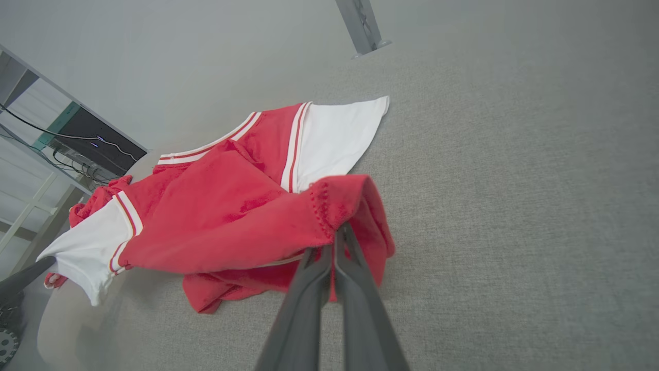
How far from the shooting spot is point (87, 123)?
1.50 metres

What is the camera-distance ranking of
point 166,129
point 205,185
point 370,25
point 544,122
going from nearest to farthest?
point 544,122
point 205,185
point 370,25
point 166,129

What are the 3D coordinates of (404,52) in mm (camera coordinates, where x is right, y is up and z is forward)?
(96, 197, 324)

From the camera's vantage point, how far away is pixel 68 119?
55.32 inches

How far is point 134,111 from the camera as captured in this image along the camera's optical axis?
0.88 metres

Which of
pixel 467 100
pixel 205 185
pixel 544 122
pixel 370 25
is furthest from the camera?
pixel 370 25

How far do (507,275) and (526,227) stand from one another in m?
0.03

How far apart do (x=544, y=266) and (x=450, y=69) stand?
211mm

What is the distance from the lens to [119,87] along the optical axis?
799 mm

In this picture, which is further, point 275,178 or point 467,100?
point 275,178

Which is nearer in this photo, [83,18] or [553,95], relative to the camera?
[553,95]

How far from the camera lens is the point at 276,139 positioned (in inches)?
12.36

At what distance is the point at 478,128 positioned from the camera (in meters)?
0.20

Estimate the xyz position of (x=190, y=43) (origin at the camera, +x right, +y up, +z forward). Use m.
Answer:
(-0.367, 0.429, 0.657)

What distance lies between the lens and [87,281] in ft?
0.85

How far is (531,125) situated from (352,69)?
9.95 inches

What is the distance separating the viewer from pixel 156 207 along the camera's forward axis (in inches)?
11.27

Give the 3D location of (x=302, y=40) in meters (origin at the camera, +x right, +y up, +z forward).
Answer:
(-0.068, 0.407, 0.623)

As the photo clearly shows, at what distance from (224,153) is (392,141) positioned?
0.17m

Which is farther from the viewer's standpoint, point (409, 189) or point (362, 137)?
point (362, 137)

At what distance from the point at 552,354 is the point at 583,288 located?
38mm

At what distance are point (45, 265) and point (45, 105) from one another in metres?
2.42

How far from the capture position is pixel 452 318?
0.15 metres
